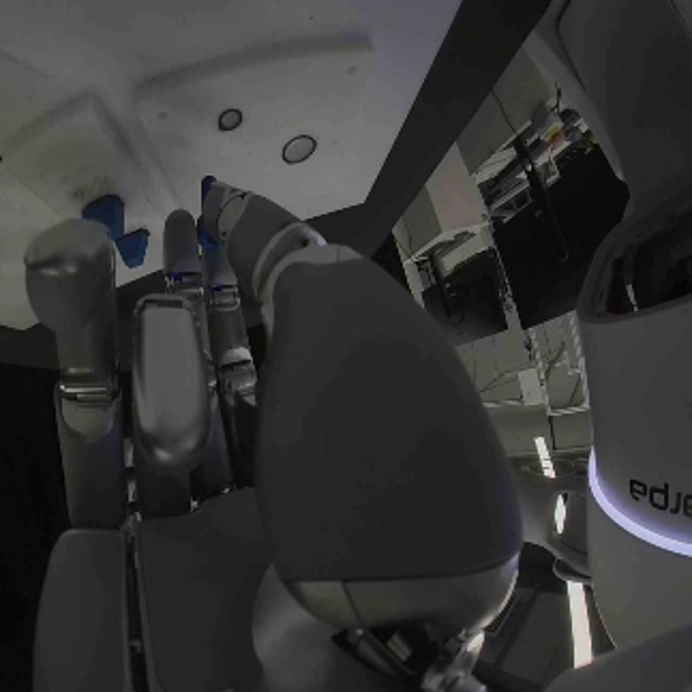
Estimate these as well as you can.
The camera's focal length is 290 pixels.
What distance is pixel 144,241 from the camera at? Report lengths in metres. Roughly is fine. About 0.15 meters.
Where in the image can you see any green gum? I can't spot any green gum.
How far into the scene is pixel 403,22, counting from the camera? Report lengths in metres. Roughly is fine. 0.11 meters.
